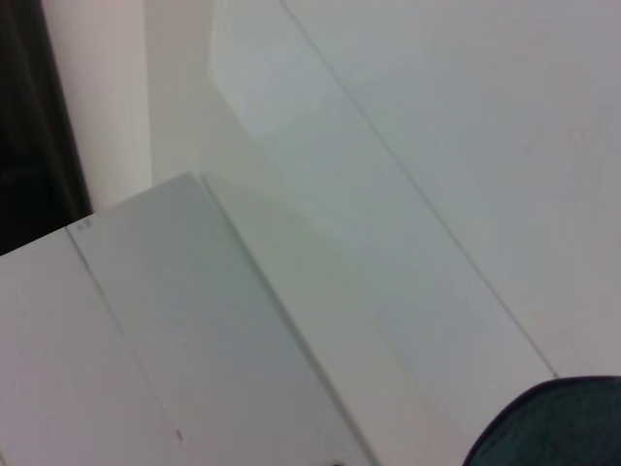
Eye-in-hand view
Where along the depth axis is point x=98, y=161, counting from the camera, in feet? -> 10.5
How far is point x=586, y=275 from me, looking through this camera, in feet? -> 2.0
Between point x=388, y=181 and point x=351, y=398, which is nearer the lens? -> point x=388, y=181
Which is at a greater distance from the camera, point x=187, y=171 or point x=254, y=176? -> point x=187, y=171
